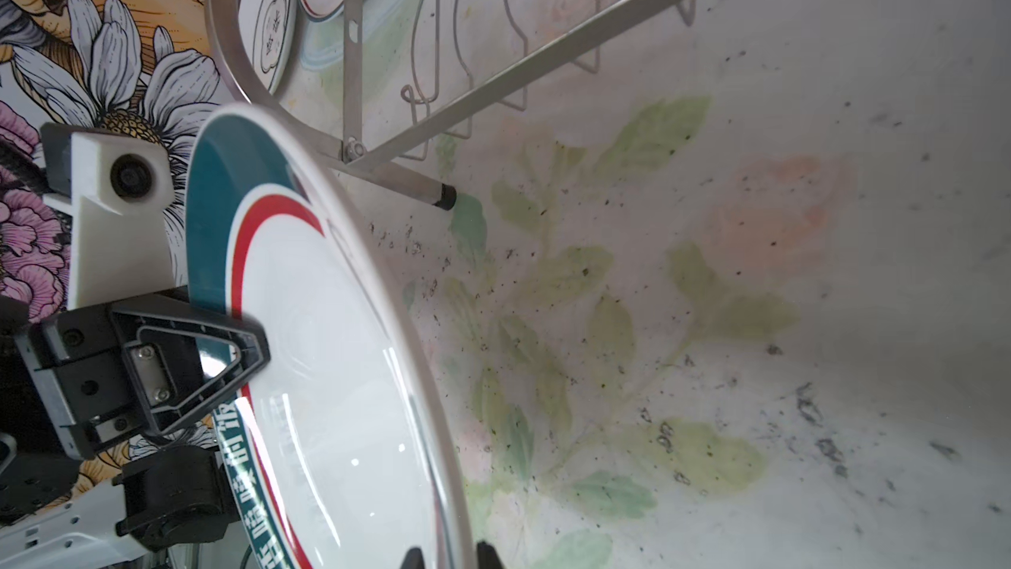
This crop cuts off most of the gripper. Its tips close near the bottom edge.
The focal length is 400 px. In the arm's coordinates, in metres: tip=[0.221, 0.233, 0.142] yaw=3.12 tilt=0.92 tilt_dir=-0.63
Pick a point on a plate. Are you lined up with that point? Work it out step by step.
Plate: pixel (338, 450)
Spot straight below the gripper: (658, 456)
Gap right in the image ≈ -0.081 m
Gap up in the image ≈ 0.007 m
Image right, in the arm's axes = (cos(yaw), sin(yaw)) = (cos(3.12), sin(3.12)) = (-1.000, 0.022)
Image up, in the arm's axes = (-sin(yaw), cos(yaw)) = (-0.022, -1.000)
Move = gap right · image right + gap up · image up = -0.081 · (-1.000, 0.022) + 0.007 · (-0.022, -1.000) = (0.081, -0.009) m
New position = tip + move = (0.221, 0.233) + (0.081, -0.009) = (0.302, 0.224) m
Distance to move = √(0.081² + (-0.009)²) = 0.081 m
Lined up (within 0.02 m)? 0.081 ≥ 0.02, so no
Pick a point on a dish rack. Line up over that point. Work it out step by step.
Dish rack: pixel (425, 188)
Spot straight below the gripper: (658, 456)
Gap right in the image ≈ -0.133 m
Gap up in the image ≈ 0.142 m
Image right, in the arm's axes = (cos(yaw), sin(yaw)) = (cos(3.12), sin(3.12)) = (-1.000, 0.022)
Image up, in the arm's axes = (-sin(yaw), cos(yaw)) = (-0.022, -1.000)
Move = gap right · image right + gap up · image up = -0.133 · (-1.000, 0.022) + 0.142 · (-0.022, -1.000) = (0.130, -0.145) m
New position = tip + move = (0.221, 0.233) + (0.130, -0.145) = (0.351, 0.088) m
Distance to move = √(0.130² + (-0.145)²) = 0.195 m
Already lined up (within 0.02 m)? 0.195 ≥ 0.02, so no
